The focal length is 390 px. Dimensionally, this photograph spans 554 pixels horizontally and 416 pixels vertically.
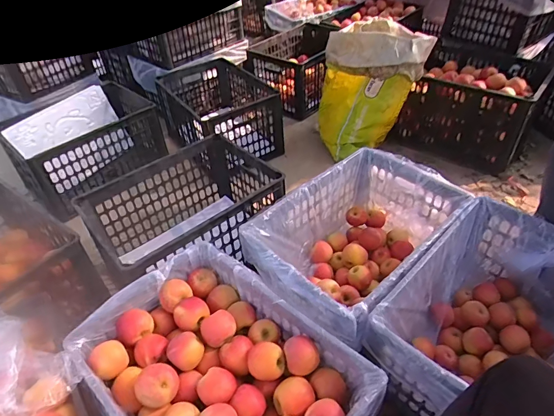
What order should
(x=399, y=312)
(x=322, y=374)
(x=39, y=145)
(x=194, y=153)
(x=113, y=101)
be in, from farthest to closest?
(x=113, y=101)
(x=39, y=145)
(x=194, y=153)
(x=399, y=312)
(x=322, y=374)

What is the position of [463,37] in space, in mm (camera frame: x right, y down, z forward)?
(744, -679, 1543)

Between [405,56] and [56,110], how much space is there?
3.896ft

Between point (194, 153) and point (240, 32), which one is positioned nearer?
point (194, 153)

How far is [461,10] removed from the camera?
153.6cm

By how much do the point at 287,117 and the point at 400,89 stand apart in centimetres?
53.4

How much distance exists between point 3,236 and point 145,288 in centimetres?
68.7

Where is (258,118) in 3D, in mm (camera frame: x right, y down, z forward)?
(-68, -325, 1408)

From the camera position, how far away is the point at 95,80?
4.872 feet

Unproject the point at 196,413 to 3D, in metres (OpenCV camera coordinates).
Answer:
(-0.133, 0.339, 0.638)

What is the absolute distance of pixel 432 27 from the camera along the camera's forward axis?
6.663 feet

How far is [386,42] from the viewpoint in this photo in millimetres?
1157

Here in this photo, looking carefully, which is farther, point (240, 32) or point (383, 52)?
point (240, 32)

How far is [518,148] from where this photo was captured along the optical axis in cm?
135.6

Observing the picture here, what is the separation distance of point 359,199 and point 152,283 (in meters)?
0.63

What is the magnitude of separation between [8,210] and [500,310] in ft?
4.39

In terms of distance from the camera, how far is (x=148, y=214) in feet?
3.78

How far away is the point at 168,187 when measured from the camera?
3.782 ft

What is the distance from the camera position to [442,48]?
1.59 metres

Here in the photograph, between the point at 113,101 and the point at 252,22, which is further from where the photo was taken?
the point at 252,22

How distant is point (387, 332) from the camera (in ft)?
2.19

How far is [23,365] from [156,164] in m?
0.60

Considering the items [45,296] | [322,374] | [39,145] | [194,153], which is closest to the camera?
[322,374]
